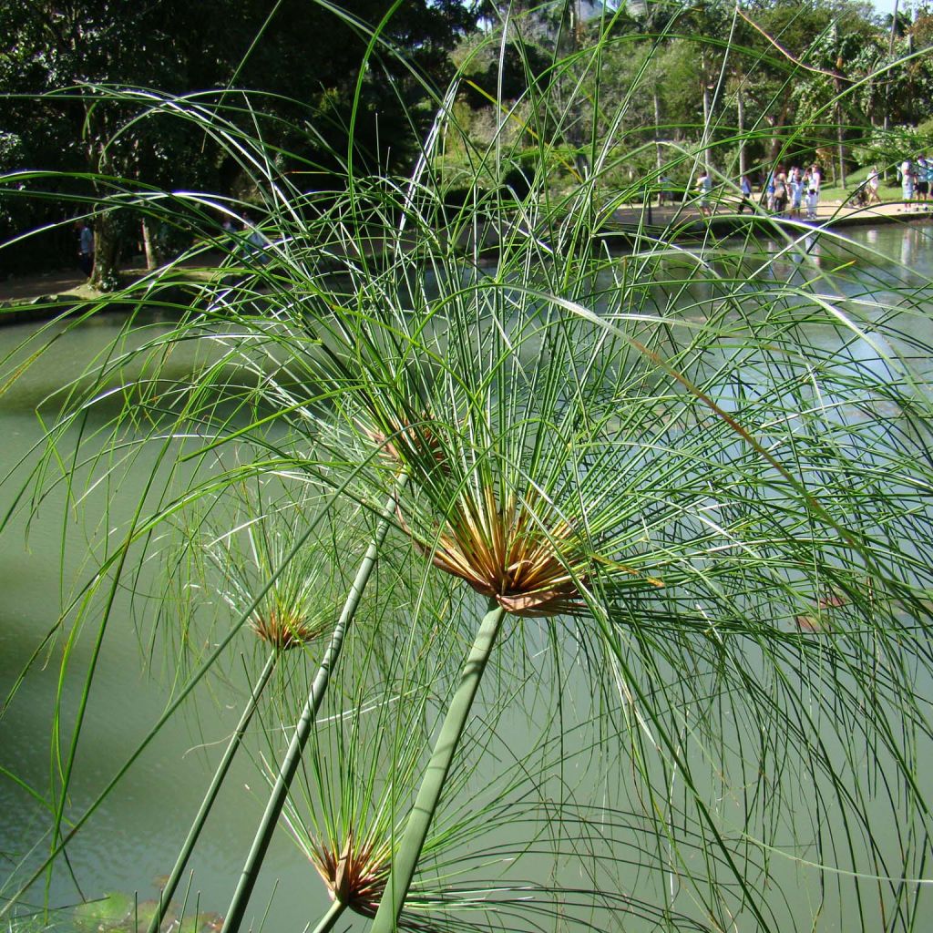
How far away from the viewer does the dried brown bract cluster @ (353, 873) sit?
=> About 1.044 metres.
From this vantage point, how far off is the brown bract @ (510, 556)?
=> The brown bract @ (510, 556) sits about 0.969 metres away.
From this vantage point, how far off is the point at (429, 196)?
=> 1.079 metres or so.
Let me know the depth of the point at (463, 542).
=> The depth is 0.971 metres.
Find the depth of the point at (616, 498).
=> That's 0.967 metres.
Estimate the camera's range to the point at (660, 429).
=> 1.024 metres.
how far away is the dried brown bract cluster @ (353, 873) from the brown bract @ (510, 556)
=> Straight line: 0.259 metres.
